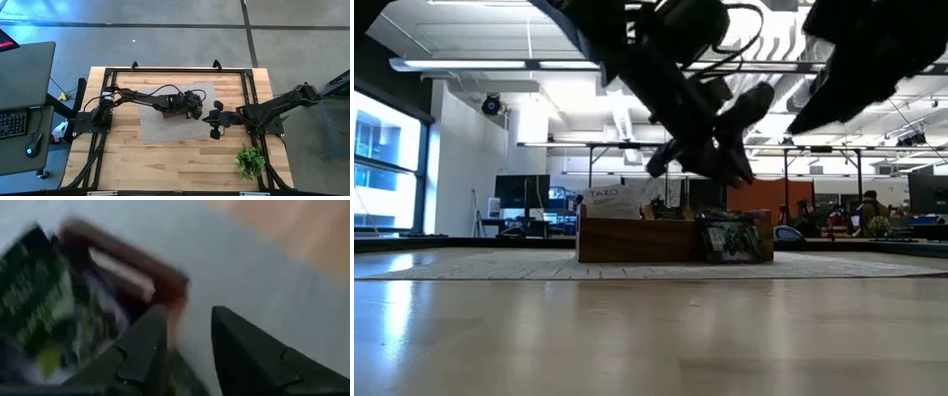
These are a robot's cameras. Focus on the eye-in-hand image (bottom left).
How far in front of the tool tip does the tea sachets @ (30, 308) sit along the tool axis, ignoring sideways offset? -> Around 0.024 m
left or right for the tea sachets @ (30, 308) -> Left
